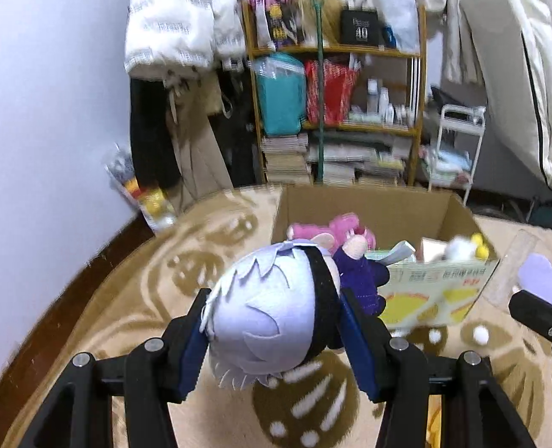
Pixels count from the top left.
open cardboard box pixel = 441,289
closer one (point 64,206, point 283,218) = point 283,218
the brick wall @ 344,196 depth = brick wall not visible
